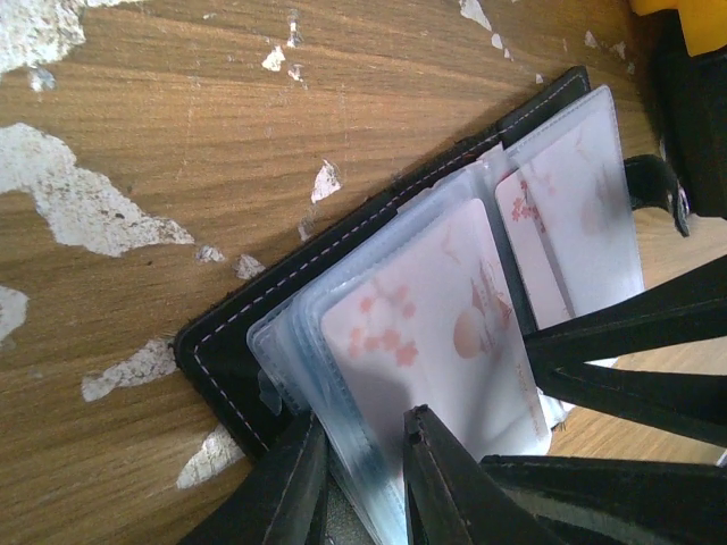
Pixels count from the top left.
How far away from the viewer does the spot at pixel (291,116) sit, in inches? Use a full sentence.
The spot at pixel (291,116) appears at a camera distance of 3.6 in.

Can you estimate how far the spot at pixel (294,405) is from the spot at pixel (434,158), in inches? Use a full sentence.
In the real scene, the spot at pixel (434,158) and the spot at pixel (294,405) are separated by 2.8 in, point to point.

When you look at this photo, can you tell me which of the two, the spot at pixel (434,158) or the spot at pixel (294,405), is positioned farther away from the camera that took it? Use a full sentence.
Of the spot at pixel (434,158) and the spot at pixel (294,405), the one farther from the camera is the spot at pixel (434,158).

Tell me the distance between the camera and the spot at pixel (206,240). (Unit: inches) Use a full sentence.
The spot at pixel (206,240) lies at roughly 3.2 in from the camera.

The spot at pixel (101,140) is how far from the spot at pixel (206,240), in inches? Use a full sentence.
Between the spot at pixel (206,240) and the spot at pixel (101,140), the distance is 0.9 in.

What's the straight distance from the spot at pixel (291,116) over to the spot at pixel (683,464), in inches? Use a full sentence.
Between the spot at pixel (291,116) and the spot at pixel (683,464), the distance is 3.9 in.

